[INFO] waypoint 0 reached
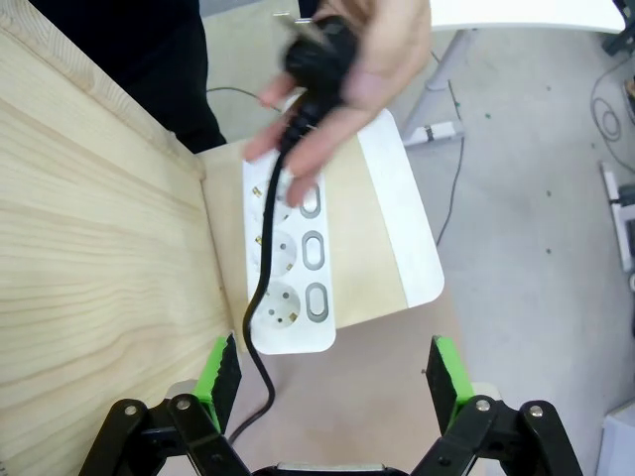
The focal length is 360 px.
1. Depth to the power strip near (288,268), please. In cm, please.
28.9 cm.
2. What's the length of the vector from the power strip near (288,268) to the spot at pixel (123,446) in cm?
22.1 cm.
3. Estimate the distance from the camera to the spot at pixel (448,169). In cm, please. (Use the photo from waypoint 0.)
133.8 cm.
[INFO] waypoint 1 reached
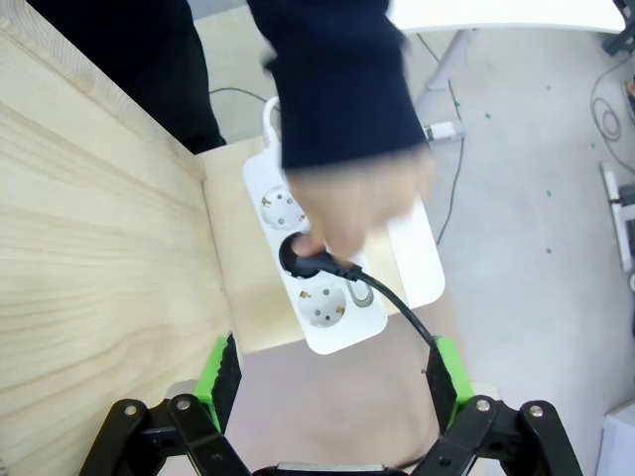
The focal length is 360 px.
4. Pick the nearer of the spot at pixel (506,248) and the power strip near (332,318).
The power strip near (332,318).
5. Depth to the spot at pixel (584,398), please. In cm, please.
124.3 cm.
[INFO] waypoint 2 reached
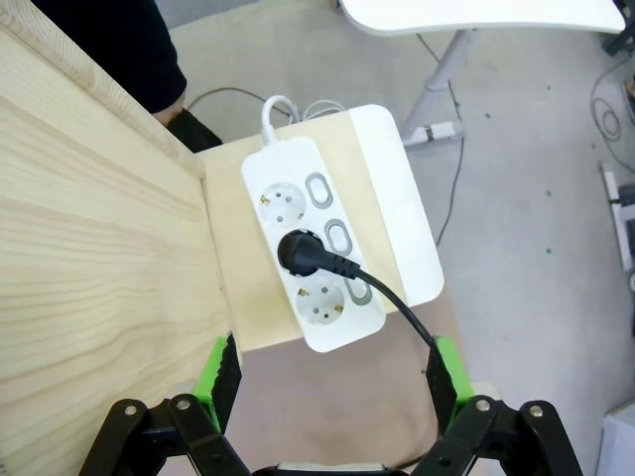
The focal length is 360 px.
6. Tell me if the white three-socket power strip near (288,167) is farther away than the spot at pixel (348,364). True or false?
False.
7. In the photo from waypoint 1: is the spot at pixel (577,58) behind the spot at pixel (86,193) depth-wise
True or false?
True.
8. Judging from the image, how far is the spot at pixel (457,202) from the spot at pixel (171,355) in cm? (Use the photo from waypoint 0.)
132.6 cm.
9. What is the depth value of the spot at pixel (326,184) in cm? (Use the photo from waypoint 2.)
29.8 cm.
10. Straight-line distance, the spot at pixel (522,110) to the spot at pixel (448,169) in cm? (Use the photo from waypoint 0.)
50.4 cm.
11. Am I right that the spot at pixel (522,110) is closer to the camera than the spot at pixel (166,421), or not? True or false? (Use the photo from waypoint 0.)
False.
